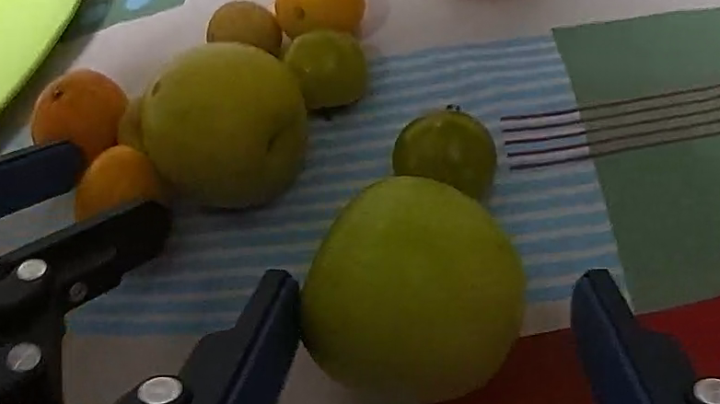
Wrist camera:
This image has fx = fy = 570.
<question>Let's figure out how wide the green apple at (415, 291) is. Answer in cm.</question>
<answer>4.4</answer>
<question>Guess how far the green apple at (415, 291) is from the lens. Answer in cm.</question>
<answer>10.1</answer>
